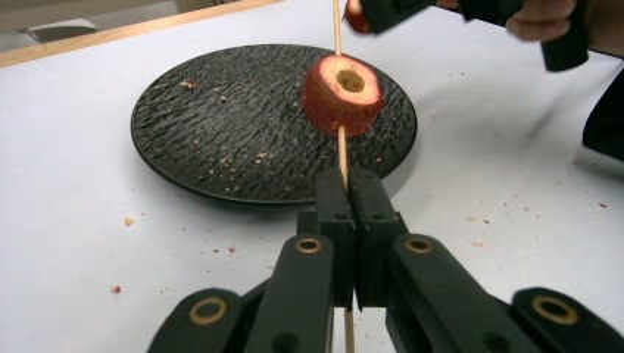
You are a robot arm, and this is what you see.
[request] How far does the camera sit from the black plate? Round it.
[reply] I'd say 23 cm.
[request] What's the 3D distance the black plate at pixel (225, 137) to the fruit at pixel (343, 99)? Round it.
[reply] My estimate is 15 cm.
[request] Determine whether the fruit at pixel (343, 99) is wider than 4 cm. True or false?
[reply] false
